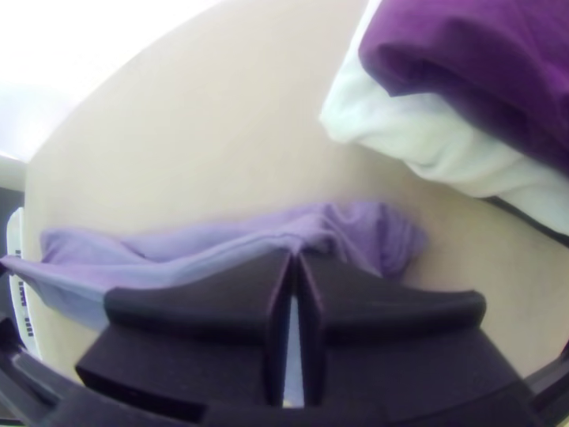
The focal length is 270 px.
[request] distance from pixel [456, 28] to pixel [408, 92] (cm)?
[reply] ~4.6 cm.
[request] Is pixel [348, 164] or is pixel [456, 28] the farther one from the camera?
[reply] Pixel [348, 164].
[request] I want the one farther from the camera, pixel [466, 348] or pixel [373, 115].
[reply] Pixel [373, 115].
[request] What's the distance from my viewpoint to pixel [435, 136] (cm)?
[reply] ~13.0 cm.
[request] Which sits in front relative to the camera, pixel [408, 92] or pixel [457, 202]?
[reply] Pixel [408, 92].
